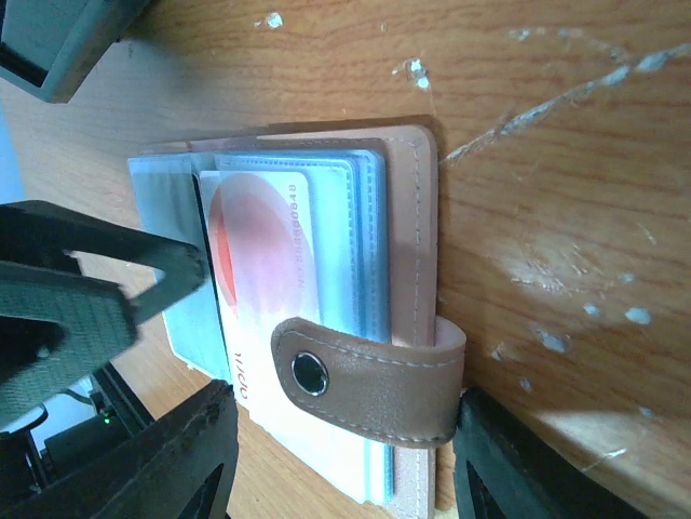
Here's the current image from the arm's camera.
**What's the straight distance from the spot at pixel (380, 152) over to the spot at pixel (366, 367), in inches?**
1.7 in

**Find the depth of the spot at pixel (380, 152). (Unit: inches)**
3.5 in

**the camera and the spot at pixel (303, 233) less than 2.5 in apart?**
No

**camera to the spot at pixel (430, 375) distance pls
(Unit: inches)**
3.0 in

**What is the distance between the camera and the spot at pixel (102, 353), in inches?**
4.0 in

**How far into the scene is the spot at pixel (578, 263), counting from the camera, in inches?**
2.8 in

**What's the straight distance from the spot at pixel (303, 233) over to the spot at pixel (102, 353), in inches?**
2.3 in

